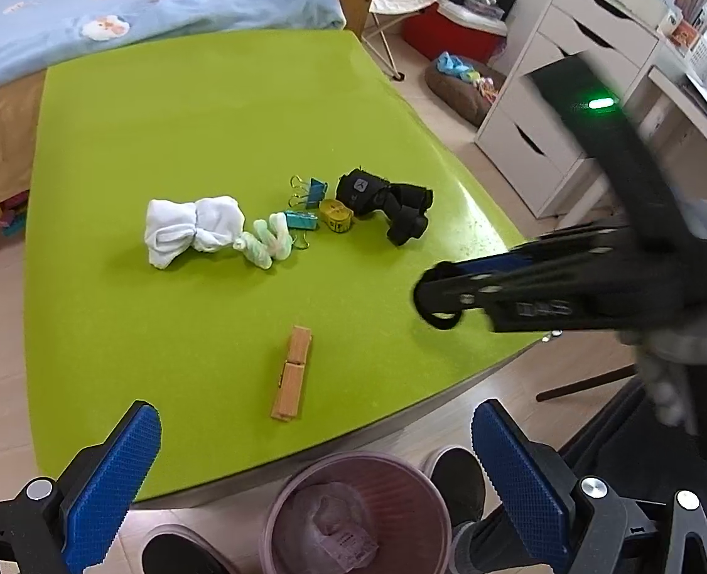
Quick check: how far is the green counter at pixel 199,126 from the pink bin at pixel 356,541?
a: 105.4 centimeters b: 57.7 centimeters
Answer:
b
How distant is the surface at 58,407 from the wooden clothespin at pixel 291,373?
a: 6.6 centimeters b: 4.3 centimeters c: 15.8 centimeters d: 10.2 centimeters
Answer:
c
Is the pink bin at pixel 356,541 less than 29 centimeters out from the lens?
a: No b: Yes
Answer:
a
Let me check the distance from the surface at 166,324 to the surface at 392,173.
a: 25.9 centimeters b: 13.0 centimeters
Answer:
a
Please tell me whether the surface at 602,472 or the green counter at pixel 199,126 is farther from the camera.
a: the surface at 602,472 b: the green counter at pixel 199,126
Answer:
b
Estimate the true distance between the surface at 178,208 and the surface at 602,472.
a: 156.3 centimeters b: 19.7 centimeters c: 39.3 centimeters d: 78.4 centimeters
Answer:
c
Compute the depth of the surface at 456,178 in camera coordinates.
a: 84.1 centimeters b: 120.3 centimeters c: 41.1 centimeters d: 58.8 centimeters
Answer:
c
